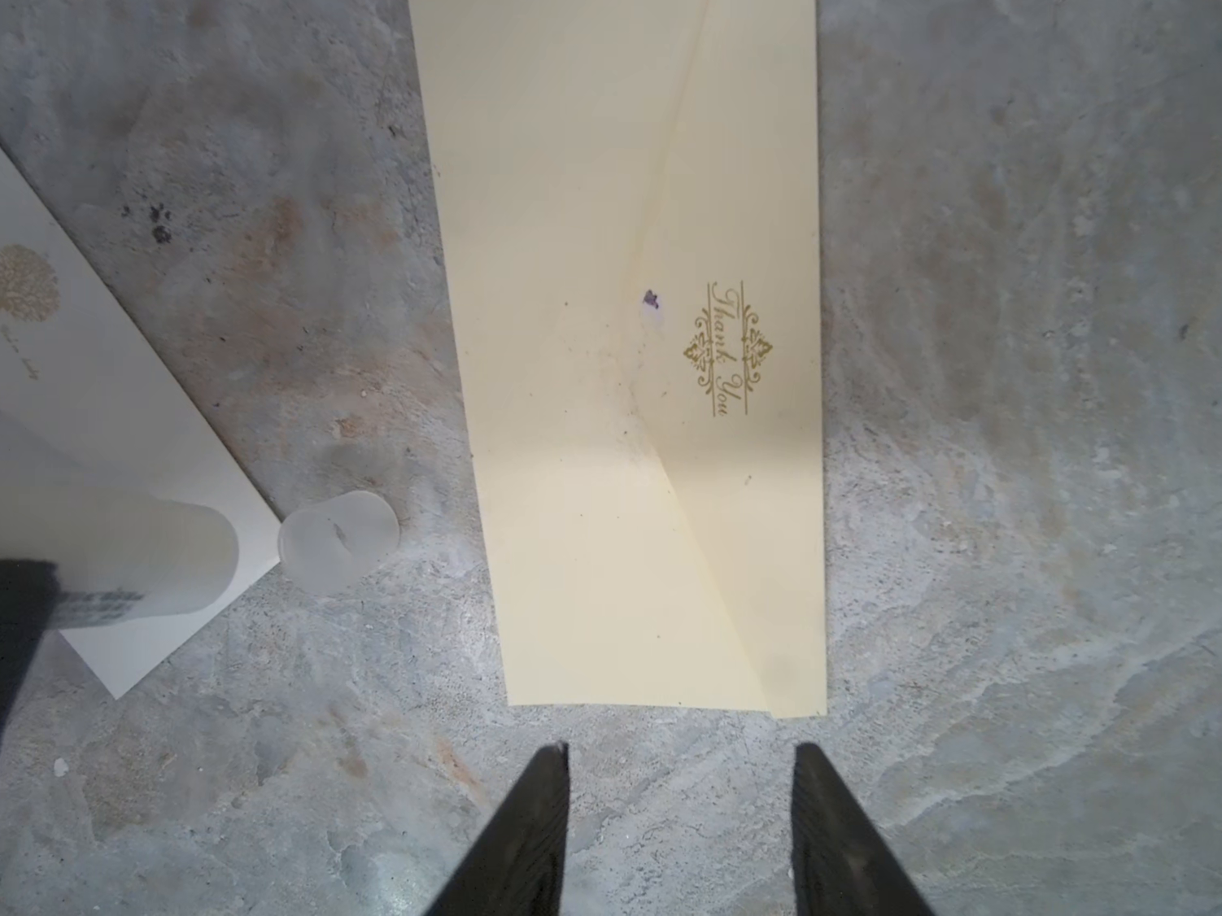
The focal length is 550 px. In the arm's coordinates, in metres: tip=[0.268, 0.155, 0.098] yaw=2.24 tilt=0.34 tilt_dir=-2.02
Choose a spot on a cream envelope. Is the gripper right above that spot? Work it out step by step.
Cream envelope: at (53, 358)
Going straight down, the gripper lands at: (702, 591)
Offset right in the image ≈ -0.229 m
Offset up in the image ≈ 0.070 m
Image right, in the arm's axes = (cos(yaw), sin(yaw)) = (cos(2.24), sin(2.24)) = (-0.620, 0.784)
Image up, in the arm's axes = (-sin(yaw), cos(yaw)) = (-0.784, -0.620)
Move = offset right × image right + offset up × image up = -0.229 × (-0.620, 0.784) + 0.070 × (-0.784, -0.620) = (0.087, -0.223) m
New position = tip + move = (0.268, 0.155) + (0.087, -0.223) = (0.355, -0.068) m
Length of the move = √(0.087² + (-0.223)²) = 0.239 m
Lined up (within 0.02 m)? 0.239 ≥ 0.02, so no
